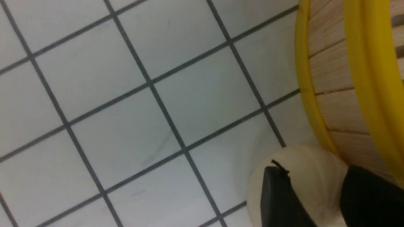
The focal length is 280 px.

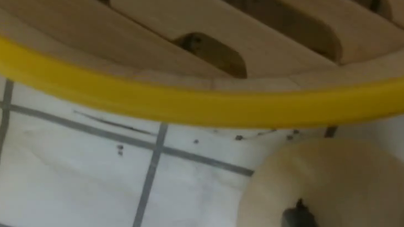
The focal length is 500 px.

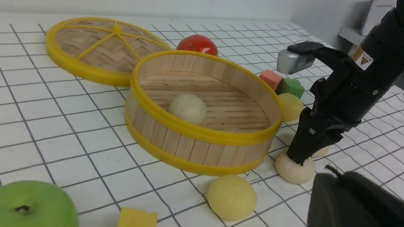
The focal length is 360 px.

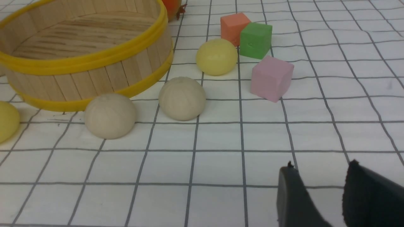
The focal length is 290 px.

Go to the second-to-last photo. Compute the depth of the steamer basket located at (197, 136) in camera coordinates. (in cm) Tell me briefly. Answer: About 42.5 cm.
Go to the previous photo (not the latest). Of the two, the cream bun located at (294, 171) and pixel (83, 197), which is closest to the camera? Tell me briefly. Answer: Pretty sure it's pixel (83, 197).
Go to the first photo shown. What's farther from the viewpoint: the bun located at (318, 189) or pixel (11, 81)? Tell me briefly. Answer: Pixel (11, 81), by depth.
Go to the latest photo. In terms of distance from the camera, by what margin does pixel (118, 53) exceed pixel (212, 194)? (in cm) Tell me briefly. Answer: I'd say 6.0 cm.
